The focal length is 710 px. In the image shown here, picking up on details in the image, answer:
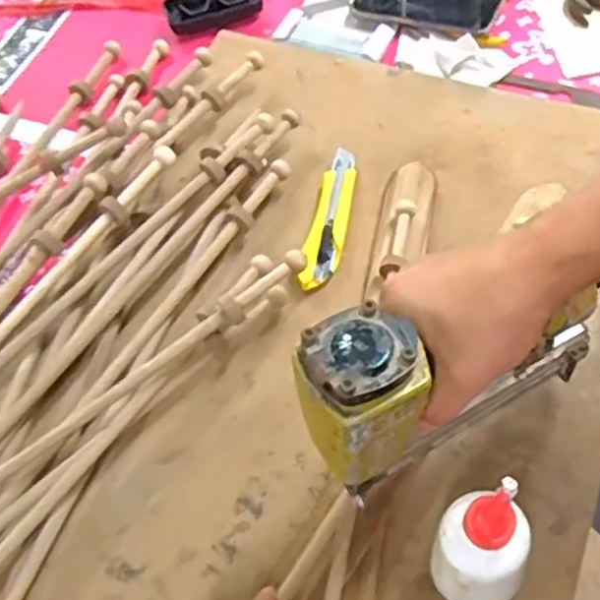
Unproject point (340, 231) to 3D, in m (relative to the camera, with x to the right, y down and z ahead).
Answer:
(0.038, -0.061, 0.649)

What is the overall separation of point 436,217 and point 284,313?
166 mm

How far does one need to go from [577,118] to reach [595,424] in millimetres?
318

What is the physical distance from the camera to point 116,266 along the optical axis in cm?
65.4

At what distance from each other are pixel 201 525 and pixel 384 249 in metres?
0.278

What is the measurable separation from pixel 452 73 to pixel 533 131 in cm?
11.7

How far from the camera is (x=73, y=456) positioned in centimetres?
56.0

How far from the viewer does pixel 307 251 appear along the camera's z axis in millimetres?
633

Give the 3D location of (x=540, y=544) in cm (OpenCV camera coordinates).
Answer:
(17.2, 17.5, 48.3)

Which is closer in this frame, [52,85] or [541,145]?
[541,145]

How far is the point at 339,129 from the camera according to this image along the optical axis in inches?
28.61

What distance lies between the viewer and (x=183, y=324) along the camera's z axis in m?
0.621

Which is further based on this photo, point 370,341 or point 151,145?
point 151,145

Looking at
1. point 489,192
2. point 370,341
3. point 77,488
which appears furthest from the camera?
point 489,192

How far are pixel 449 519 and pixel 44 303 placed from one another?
1.330 ft

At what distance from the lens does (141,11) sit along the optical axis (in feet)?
2.843

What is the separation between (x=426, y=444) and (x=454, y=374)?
117 mm

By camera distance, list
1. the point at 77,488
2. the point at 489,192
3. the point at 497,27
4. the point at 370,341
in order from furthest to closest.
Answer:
the point at 497,27 → the point at 489,192 → the point at 77,488 → the point at 370,341

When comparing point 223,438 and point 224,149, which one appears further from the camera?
point 224,149

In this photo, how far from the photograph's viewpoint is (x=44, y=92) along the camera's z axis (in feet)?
2.690

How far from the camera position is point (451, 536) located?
1.347ft

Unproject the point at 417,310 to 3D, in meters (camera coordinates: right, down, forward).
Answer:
(0.063, 0.006, 0.380)

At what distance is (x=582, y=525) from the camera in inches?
19.12
